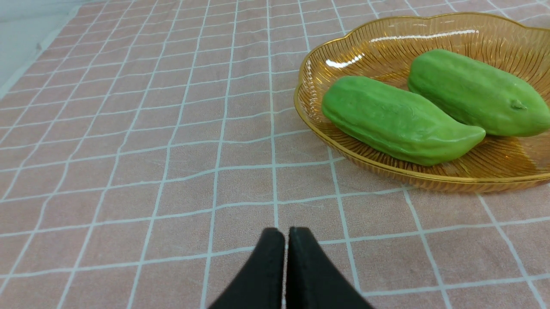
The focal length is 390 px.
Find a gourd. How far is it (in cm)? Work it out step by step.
Pixel: (379, 113)
Opposite edges: (327, 91), (465, 152)
Span in the image = sqrt((465 - 327)**2 + (152 - 91)**2) = 151 px
Actual span ~ 11.2 cm
Depth = focal length * actual span / span in the image = 390 * 11.2 / 151 = 28.9 cm
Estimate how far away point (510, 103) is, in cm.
26.8
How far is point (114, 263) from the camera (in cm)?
26.0
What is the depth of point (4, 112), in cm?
42.7
